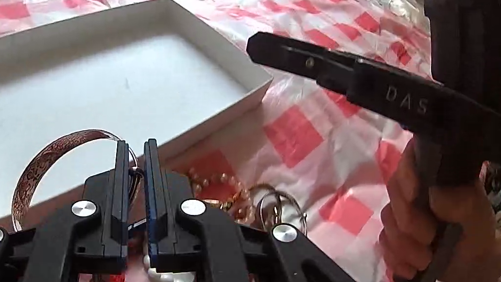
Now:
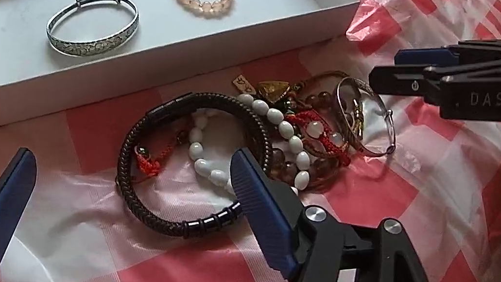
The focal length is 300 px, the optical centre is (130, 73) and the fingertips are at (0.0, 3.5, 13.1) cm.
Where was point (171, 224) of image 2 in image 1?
out of view
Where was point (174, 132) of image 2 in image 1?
[132, 245]
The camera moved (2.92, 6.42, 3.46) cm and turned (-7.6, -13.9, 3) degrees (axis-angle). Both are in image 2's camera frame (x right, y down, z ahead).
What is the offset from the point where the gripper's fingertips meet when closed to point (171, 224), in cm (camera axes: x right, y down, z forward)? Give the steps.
In image 1: out of view, so can't triangulate
Depth by eye ≈ 12.2 cm
Right of the camera ≈ 1.8 cm
Down from the camera ≈ 6.8 cm
From the fingertips = (right, down, depth) − fingertips = (1.8, 6.8, 12.2) − (0.0, 3.5, 13.1) = (1.8, 3.3, -0.9) cm
Would the fingertips close on that exact spot? no
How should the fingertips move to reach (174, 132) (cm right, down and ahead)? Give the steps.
In image 1: (132, 245)
Lens distortion: too large to triangulate
Depth by eye ≈ 16.4 cm
Right of the camera = (x − centre x) × depth / focal length = (174 − 130) × 16.4 / 300 = 2.4 cm
Down from the camera = (y − centre y) × depth / focal length = (132 − 73) × 16.4 / 300 = 3.2 cm
From the fingertips = (right, down, depth) − fingertips = (2.4, 3.2, 16.4) − (0.0, 3.5, 13.1) = (2.4, -0.3, 3.3) cm
Would the fingertips close on that exact spot? no
